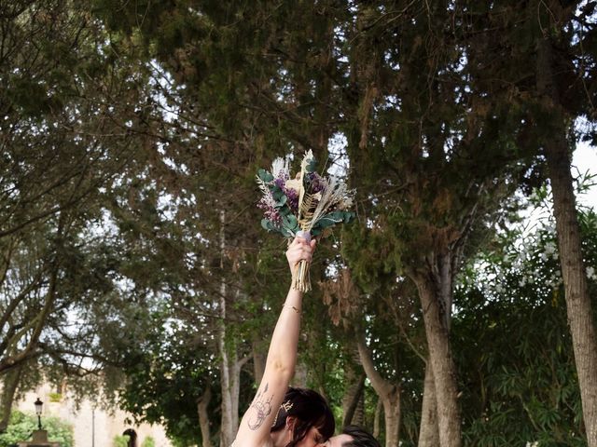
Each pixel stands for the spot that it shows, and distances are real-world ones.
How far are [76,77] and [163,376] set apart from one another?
13257 mm

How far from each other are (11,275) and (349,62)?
14319 millimetres

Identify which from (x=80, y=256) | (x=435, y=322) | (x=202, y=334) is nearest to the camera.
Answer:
(x=435, y=322)

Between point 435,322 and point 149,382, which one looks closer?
point 435,322

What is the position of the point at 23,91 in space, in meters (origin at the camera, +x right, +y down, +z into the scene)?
(-2.81, -1.35, 9.66)

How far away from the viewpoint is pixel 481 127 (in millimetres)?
10000

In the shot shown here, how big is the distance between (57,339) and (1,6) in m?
11.5

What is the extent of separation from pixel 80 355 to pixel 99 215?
16.7 ft

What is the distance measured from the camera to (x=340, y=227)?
1177 centimetres

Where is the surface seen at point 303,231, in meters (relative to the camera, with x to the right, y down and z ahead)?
(0.02, 0.03, 3.57)

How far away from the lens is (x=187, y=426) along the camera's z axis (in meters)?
26.0

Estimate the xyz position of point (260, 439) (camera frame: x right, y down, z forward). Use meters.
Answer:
(-0.12, 0.71, 3.11)

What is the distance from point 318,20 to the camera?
9.55 meters

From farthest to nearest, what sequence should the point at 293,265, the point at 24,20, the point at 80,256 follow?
the point at 80,256 → the point at 24,20 → the point at 293,265

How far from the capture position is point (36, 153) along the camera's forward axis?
1546cm

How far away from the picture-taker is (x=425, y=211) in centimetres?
1024

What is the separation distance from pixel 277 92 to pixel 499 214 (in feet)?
16.3

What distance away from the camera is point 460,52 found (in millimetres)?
10359

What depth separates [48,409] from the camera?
57.6 meters

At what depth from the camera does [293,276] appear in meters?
3.39

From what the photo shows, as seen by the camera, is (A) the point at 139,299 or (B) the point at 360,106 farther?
(A) the point at 139,299

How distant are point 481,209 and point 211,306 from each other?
31.1ft
